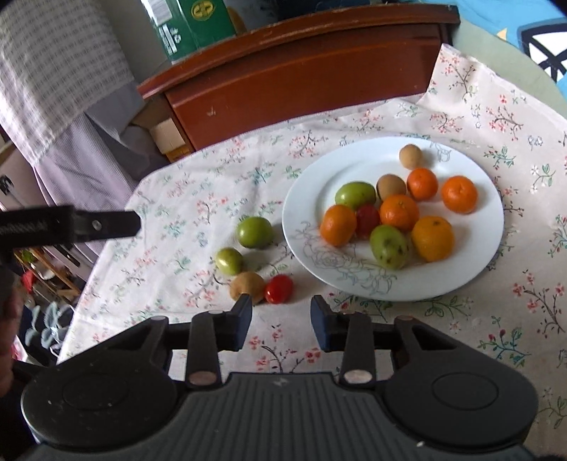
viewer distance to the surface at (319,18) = 24.4 cm
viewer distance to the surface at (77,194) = 50.6 cm
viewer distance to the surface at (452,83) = 25.4 cm
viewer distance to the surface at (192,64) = 29.7 cm
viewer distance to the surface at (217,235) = 27.9 cm
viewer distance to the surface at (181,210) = 34.2 cm
